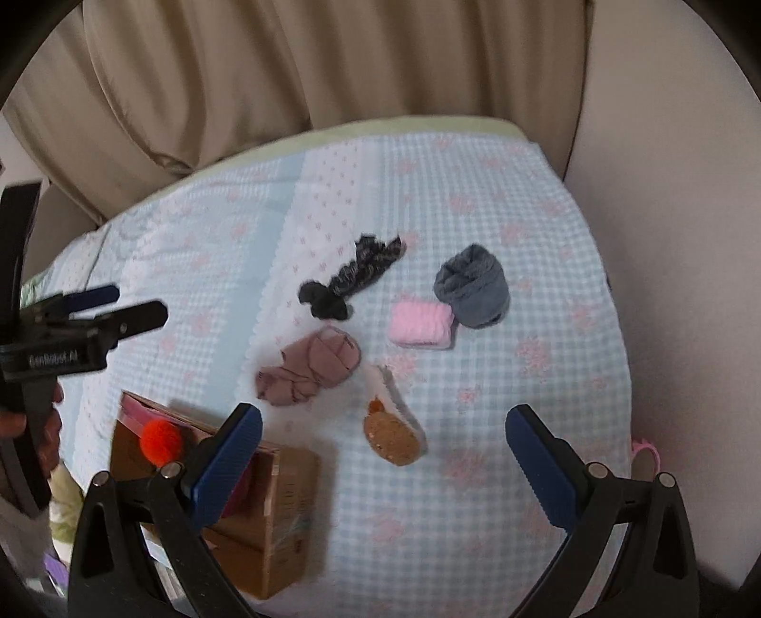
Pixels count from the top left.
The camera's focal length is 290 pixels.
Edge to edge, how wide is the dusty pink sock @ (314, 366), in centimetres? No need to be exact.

7 centimetres

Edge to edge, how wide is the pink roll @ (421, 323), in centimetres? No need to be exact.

7 centimetres

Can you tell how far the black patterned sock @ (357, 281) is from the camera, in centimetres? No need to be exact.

39 centimetres

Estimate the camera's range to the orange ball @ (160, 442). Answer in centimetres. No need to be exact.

29 centimetres

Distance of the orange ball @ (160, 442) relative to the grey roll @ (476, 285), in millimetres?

457 millimetres

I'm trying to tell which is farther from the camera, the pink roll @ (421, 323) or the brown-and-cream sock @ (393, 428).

The pink roll

